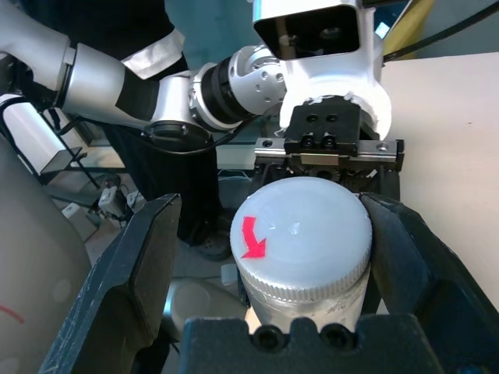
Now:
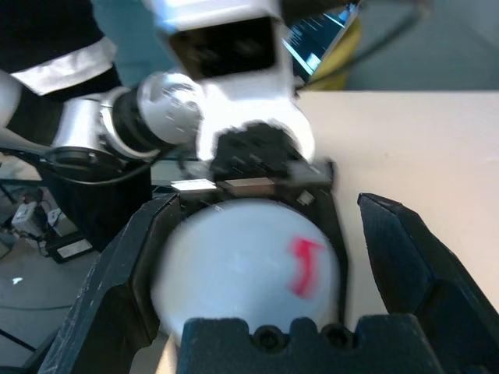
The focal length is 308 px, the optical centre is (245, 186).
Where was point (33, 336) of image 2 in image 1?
hidden
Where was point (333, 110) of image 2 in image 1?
[407, 81]
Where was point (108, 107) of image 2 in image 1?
[198, 83]
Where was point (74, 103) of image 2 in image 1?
[168, 80]
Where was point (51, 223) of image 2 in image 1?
[130, 205]
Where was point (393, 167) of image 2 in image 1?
[480, 135]
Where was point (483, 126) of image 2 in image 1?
out of view
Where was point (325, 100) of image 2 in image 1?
[398, 71]
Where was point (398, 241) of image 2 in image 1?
on the gripper
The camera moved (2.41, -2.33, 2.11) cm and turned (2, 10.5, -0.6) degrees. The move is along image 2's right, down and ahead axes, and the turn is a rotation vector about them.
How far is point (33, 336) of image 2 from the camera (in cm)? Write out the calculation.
Match in image 1: hidden, so can't triangulate
Depth by eye: about 101.0 cm
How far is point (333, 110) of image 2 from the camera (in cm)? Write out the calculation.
Match in image 1: (407, 81)
Lens distortion: small
Corrected for the turn = (407, 81) rotated by (-2, -10.5, 0.6) degrees = (340, 101)
Parallax in y = 101 - 110 = -9 px, too small to triangulate
Depth by eye: about 60.2 cm
